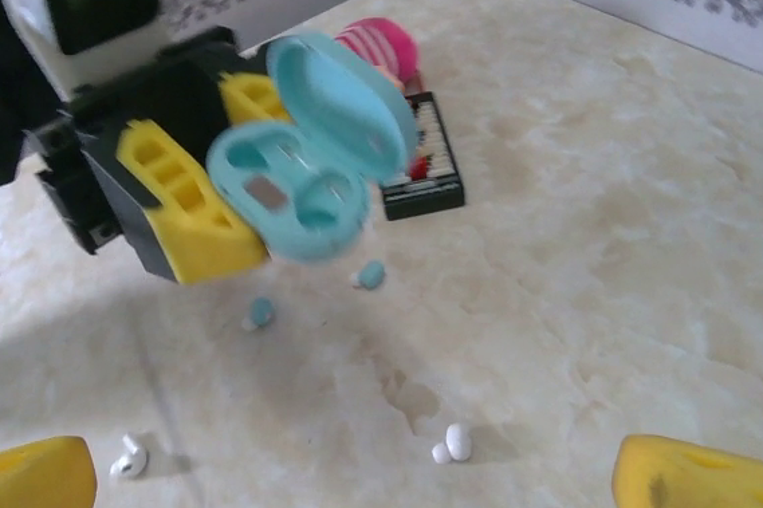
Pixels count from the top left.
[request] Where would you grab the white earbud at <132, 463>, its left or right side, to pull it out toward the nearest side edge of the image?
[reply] left
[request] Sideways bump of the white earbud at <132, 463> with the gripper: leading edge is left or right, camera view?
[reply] left
